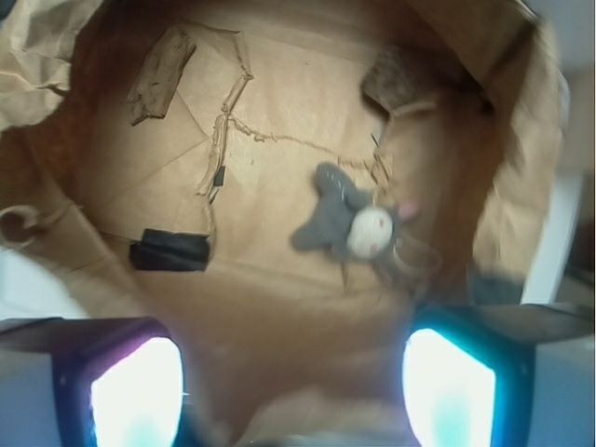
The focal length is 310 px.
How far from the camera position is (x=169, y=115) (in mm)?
205

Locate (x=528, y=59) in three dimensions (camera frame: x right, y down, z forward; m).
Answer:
(0.101, -0.069, 0.114)

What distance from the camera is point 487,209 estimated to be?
123 mm

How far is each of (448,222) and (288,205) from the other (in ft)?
0.372

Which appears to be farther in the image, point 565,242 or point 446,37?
point 565,242

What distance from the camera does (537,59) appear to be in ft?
0.358

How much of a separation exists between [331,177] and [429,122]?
86mm

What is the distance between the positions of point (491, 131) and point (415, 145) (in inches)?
1.87

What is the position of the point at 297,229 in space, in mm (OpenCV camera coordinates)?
(10, 1, 219)

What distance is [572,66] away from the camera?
20.0 centimetres

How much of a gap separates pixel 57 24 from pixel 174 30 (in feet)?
0.313

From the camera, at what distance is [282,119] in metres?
0.212

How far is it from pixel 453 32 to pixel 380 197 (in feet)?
0.350

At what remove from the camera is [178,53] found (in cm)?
19.2

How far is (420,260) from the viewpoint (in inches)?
8.59

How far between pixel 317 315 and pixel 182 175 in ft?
0.449

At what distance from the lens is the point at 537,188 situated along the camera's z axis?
11.6 cm

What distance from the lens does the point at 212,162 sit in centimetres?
20.7

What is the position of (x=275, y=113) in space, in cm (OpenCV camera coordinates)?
(-0.5, -7.9, 21.1)
